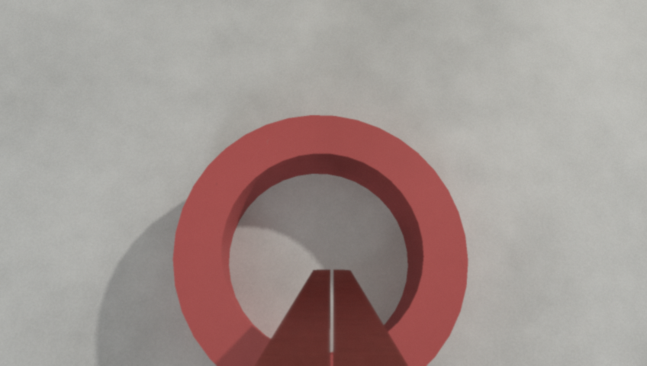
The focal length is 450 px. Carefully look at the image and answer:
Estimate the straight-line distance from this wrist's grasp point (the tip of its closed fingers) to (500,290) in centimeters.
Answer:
8.4

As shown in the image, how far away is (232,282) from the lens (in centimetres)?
18.6

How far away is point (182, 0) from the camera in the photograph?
22.9 cm

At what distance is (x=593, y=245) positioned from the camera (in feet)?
0.666

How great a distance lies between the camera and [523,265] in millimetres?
197

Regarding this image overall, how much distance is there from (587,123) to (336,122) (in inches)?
5.14

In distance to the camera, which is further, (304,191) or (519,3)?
(519,3)

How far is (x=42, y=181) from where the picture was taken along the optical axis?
0.193 metres

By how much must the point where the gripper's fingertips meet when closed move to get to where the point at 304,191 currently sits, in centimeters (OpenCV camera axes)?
(-1.1, -2.9, 4.7)

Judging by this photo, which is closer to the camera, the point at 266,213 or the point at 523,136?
the point at 266,213

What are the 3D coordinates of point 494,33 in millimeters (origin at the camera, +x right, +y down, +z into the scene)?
(89, -78, 237)

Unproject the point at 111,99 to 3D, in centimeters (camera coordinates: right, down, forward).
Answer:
(-9.8, -3.9, 20.8)

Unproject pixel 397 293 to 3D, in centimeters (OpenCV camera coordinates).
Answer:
(3.1, 4.6, 18.9)

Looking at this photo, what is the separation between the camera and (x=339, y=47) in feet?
0.744

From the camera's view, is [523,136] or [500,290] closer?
[500,290]

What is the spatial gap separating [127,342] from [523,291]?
0.164 meters

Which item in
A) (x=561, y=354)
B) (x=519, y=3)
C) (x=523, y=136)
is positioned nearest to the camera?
(x=561, y=354)

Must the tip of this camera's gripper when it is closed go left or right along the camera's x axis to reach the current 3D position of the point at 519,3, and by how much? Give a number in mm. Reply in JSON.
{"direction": "right", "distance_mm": 103}

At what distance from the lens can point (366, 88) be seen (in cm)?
22.0

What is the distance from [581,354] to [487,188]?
0.256 feet

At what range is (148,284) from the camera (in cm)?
18.3

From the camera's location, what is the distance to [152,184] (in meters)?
0.197

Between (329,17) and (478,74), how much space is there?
3.20 inches

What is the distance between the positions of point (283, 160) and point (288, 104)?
4.5 centimetres

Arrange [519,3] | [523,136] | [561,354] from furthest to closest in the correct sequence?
1. [519,3]
2. [523,136]
3. [561,354]

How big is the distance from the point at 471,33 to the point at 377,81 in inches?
2.35

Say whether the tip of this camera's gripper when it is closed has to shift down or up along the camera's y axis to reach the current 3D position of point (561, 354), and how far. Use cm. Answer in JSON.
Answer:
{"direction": "down", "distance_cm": 3.9}
